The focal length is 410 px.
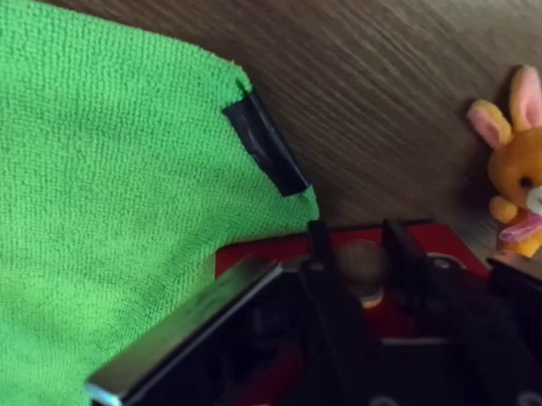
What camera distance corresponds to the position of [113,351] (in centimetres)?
23.2

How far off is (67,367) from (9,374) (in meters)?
0.030

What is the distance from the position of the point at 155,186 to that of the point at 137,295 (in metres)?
0.066

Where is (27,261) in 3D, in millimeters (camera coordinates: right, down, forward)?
(-114, 28, 200)

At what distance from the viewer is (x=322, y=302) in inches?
4.15

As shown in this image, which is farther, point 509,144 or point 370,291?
point 509,144

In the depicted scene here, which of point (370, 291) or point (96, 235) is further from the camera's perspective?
point (96, 235)

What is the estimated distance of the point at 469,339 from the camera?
87mm

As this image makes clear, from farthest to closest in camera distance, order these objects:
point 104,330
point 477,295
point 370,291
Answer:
point 104,330, point 370,291, point 477,295

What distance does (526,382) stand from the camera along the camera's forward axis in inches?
2.89

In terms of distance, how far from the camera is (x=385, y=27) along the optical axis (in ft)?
0.517

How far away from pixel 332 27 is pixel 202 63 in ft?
0.167

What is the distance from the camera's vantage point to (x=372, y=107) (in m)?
0.174

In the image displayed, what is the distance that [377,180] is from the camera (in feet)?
0.634

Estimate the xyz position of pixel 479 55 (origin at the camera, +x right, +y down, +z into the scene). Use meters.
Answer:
(0.085, -0.060, 0.165)

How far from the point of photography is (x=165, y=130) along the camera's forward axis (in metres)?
0.171

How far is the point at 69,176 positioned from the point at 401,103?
14.3 cm

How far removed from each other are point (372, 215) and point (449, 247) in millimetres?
40

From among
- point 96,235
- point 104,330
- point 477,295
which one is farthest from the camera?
point 104,330

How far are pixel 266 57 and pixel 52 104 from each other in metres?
0.084

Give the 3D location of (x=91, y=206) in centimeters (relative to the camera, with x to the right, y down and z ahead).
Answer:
(-7.9, 0.1, 18.7)

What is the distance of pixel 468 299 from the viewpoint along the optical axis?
104mm

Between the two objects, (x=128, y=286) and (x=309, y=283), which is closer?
(x=309, y=283)
